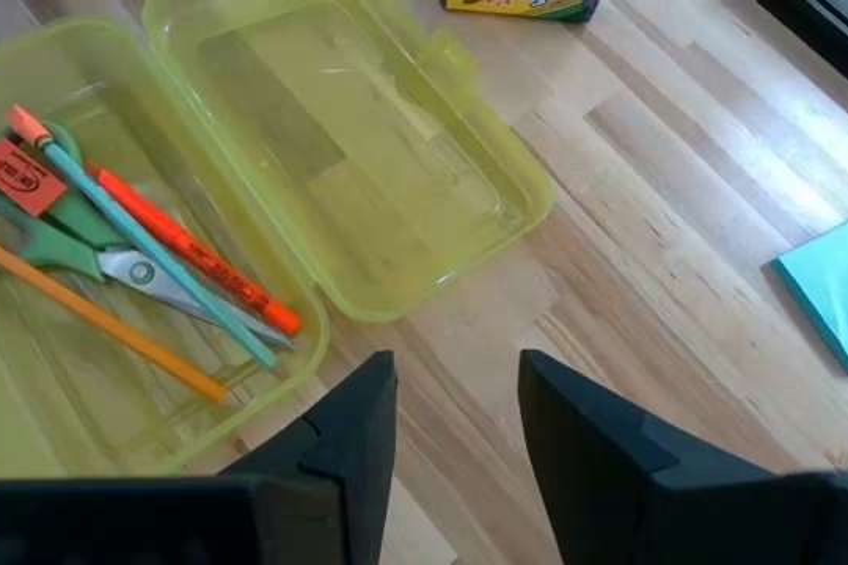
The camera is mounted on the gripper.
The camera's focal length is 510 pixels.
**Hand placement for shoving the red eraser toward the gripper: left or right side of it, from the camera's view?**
Left

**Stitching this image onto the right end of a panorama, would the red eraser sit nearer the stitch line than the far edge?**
Yes

